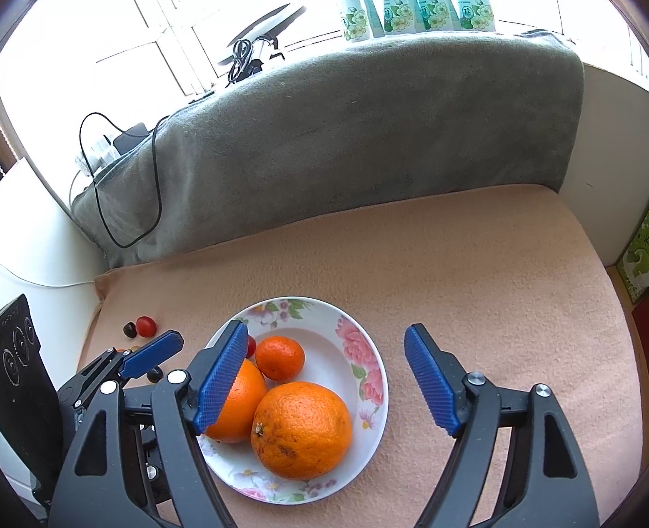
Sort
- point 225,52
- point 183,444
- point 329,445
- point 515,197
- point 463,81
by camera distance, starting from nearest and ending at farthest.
point 183,444 → point 329,445 → point 463,81 → point 515,197 → point 225,52

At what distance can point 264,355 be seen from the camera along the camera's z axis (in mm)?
193

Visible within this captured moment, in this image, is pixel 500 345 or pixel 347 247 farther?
pixel 347 247

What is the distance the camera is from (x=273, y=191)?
26.8cm

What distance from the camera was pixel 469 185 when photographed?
0.25m

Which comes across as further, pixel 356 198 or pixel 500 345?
pixel 356 198

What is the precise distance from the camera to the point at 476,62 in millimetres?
141

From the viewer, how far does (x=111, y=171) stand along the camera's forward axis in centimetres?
24.4

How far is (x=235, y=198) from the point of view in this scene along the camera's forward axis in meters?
0.27

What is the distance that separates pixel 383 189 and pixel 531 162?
188 millimetres

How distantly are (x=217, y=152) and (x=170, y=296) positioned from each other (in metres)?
0.24

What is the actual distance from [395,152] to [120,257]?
0.55 meters

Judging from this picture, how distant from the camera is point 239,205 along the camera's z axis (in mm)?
277

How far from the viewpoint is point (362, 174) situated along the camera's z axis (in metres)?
0.26

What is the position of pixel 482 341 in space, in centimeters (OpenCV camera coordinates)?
(12.9, 6.4, 17.5)

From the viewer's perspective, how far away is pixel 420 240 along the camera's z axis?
0.25m

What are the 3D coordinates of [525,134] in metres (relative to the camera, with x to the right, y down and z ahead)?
(0.212, -0.134, 0.181)

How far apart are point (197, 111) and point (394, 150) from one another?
0.682ft

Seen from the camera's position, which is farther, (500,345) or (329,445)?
(500,345)

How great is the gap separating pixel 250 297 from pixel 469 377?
0.26 metres

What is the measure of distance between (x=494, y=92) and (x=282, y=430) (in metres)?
0.32

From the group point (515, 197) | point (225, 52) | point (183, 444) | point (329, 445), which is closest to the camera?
point (183, 444)

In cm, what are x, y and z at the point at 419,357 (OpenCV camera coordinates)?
(3.8, 3.7, 9.3)
